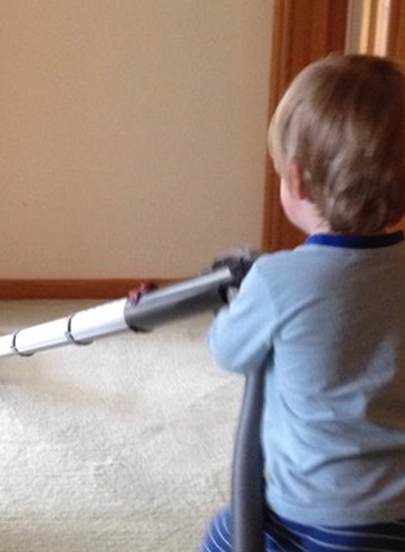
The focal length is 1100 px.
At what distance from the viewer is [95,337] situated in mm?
1909

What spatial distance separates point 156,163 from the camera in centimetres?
321

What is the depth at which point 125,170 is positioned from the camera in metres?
3.20

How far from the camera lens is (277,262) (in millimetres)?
1159

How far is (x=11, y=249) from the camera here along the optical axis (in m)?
3.22

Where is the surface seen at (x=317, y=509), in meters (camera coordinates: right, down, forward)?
(0.12, 0.25, 1.16)

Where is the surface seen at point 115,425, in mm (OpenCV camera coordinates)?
(-185, 317, 2310)

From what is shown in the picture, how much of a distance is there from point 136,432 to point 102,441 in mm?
86

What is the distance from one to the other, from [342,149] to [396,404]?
0.90 ft

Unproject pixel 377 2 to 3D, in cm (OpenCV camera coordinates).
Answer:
(27, -42, 174)

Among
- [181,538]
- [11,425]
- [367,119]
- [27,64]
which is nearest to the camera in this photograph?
[367,119]

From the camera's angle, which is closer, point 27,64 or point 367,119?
point 367,119

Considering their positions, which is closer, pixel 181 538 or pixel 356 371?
pixel 356 371

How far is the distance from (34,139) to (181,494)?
1.46 meters

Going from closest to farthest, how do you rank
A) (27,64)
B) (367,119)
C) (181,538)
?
(367,119) → (181,538) → (27,64)

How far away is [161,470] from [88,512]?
0.22 m

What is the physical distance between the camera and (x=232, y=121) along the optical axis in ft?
10.5

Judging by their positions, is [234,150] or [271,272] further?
[234,150]

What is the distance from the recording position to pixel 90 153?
10.4ft

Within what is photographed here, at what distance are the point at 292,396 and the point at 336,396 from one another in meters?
0.05

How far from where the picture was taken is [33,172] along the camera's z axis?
3.17 meters

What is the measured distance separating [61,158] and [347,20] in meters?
0.88

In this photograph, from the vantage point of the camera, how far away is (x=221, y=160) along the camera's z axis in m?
3.23
